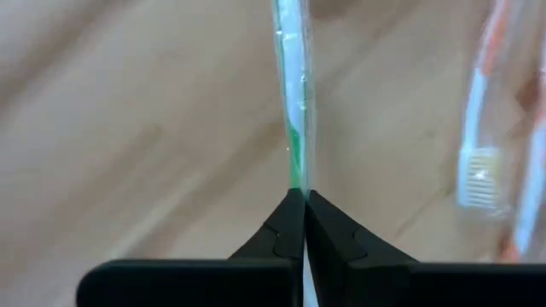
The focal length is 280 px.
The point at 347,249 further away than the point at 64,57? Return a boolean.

False

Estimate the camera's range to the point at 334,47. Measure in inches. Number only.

5.3

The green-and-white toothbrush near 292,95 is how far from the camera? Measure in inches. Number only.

5.4

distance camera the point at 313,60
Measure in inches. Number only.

5.3

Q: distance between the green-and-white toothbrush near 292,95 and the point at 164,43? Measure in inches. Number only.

2.6

